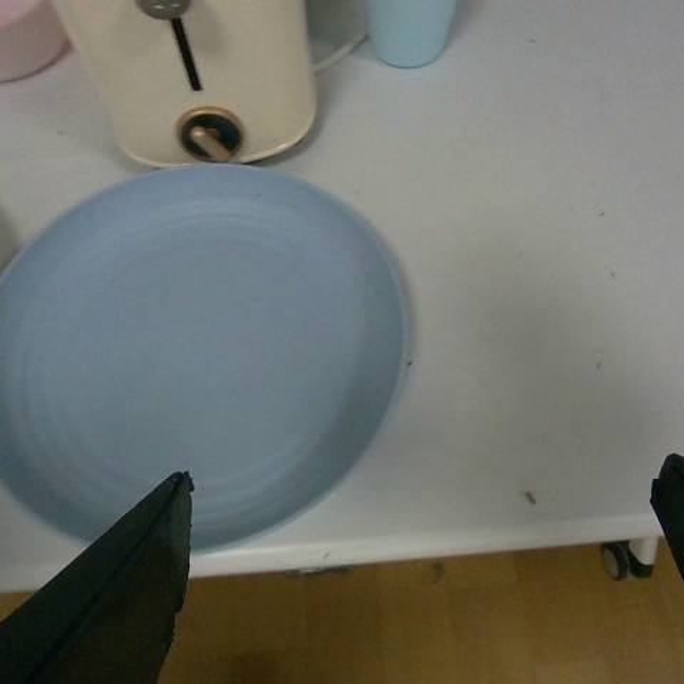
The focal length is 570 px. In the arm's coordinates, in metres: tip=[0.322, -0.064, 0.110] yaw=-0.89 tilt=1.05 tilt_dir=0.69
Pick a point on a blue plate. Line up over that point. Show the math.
Blue plate: at (203, 324)
Going straight down, the gripper lands at: (372, 599)
Gap right in the picture ≈ -0.096 m
Gap up in the picture ≈ 0.139 m
Picture right, in the arm's axes = (cos(yaw), sin(yaw)) = (cos(-0.89), sin(-0.89)) = (0.629, -0.777)
Picture up, in the arm's axes = (-sin(yaw), cos(yaw)) = (0.777, 0.629)
Move = gap right × picture right + gap up × picture up = -0.096 × (0.629, -0.777) + 0.139 × (0.777, 0.629) = (0.048, 0.162) m
Goal = tip + move = (0.322, -0.064) + (0.048, 0.162) = (0.370, 0.098) m
Length of the move = √(0.048² + 0.162²) = 0.169 m
Lined up before the move (within 0.02 m)? 0.169 ≥ 0.02, so no
